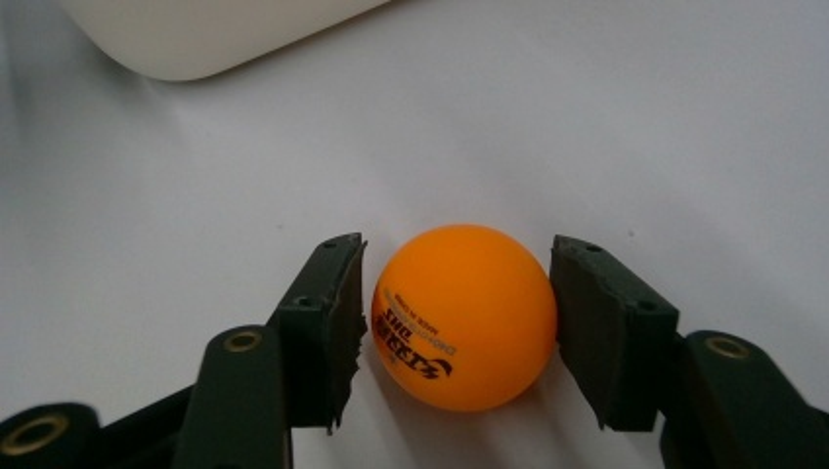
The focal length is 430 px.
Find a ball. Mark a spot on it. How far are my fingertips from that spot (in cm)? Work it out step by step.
Where the fingertips would meet: at (447, 259), depth ≈ 11.2 cm
Ball: at (464, 299), depth ≈ 6.5 cm
Forward = object depth - fingertip depth = 6.5 - 11.2 = -4.7 cm
Right of the fingertips ≈ -0.1 cm
Down from the fingertips ≈ 0.4 cm
Straight-line distance = √(forward² + right² + down²) = √((-4.7)² + (-0.1)² + 0.4²) = 4.7 cm
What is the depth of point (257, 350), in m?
0.061
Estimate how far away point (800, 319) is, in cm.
10.9
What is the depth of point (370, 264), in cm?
12.3
